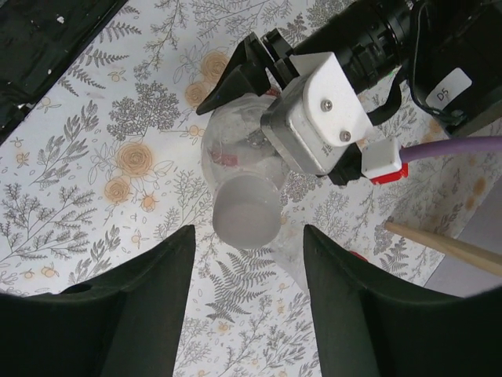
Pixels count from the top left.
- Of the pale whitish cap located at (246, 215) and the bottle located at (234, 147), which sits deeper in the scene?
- the bottle
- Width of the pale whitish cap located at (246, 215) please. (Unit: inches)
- 1.2in
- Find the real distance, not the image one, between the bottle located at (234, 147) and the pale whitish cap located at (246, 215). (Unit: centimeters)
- 5.3cm
